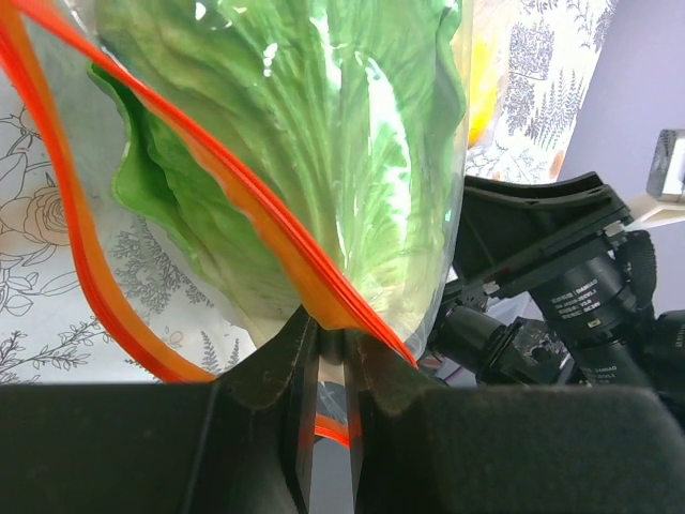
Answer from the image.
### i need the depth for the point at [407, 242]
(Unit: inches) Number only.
5.6

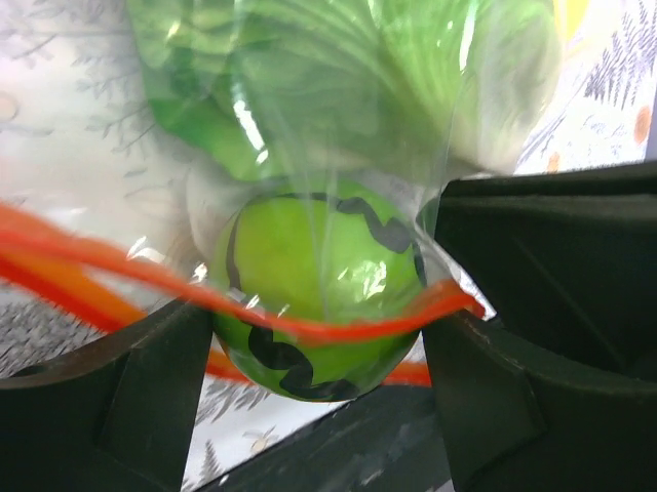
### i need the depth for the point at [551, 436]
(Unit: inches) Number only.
2.5

